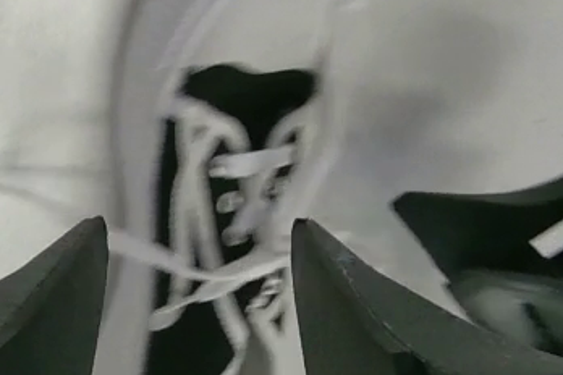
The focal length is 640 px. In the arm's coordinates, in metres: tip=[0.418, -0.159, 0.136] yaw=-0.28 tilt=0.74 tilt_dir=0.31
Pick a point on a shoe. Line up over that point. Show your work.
Shoe: at (224, 130)
Spot straight below the gripper: (5, 82)
Error right in the image ~ 0.065 m
Error up in the image ~ -0.021 m
Image right, in the arm's axes = (cos(yaw), sin(yaw)) = (cos(-0.28), sin(-0.28)) = (0.961, -0.276)
Image up, in the arm's axes = (-sin(yaw), cos(yaw)) = (0.276, 0.961)
Move = error right * image right + error up * image up = 0.065 * (0.961, -0.276) + (-0.021) * (0.276, 0.961) = (0.057, -0.038) m
Goal = tip + move = (0.418, -0.159) + (0.057, -0.038) = (0.475, -0.197) m
Length of the move = sqrt(0.057**2 + (-0.038)**2) = 0.069 m
Lined up to begin with (within 0.02 m)? 0.069 >= 0.02, so no
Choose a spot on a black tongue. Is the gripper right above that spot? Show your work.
Black tongue: at (259, 101)
Spot straight below the gripper: (5, 82)
Error right in the image ~ 0.088 m
Error up in the image ~ -0.016 m
Image right, in the arm's axes = (cos(yaw), sin(yaw)) = (cos(-0.28), sin(-0.28)) = (0.961, -0.276)
Image up, in the arm's axes = (-sin(yaw), cos(yaw)) = (0.276, 0.961)
Move = error right * image right + error up * image up = 0.088 * (0.961, -0.276) + (-0.016) * (0.276, 0.961) = (0.080, -0.040) m
Goal = tip + move = (0.418, -0.159) + (0.080, -0.040) = (0.498, -0.199) m
Length of the move = sqrt(0.080**2 + (-0.040)**2) = 0.089 m
Lined up (within 0.02 m)? 0.089 >= 0.02, so no
